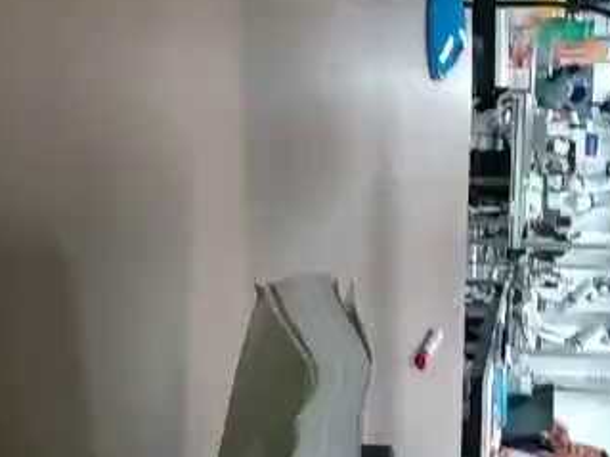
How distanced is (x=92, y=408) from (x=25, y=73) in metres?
0.113

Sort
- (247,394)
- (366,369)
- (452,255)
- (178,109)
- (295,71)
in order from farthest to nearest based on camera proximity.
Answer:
(452,255) > (295,71) > (178,109) > (247,394) > (366,369)

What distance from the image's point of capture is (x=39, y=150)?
0.762 ft

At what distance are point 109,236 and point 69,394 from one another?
0.056 metres

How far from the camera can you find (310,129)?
1.576 ft

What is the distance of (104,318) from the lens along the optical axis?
0.873 ft

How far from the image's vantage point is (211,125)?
0.343 m

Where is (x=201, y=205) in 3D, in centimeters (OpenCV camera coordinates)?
(-4.5, -1.0, 33.7)

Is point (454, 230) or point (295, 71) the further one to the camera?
point (454, 230)

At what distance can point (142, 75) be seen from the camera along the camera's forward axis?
0.941ft

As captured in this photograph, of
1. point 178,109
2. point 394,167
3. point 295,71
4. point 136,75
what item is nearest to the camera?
point 136,75

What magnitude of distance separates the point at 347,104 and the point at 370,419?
0.290 m

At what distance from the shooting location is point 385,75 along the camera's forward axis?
26.91 inches

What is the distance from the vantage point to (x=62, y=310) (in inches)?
9.56

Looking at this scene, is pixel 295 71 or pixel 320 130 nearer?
pixel 295 71

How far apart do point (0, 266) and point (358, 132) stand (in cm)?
41.3

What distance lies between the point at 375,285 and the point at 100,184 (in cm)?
43.5

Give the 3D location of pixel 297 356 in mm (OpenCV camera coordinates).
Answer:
(-1, 29, 167)

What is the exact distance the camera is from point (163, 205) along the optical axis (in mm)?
305

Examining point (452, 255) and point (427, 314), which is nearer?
point (427, 314)

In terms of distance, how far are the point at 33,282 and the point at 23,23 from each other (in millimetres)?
76

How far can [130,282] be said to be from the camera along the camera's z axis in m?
0.282

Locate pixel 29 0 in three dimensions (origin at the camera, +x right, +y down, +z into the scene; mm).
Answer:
(-81, -67, 226)
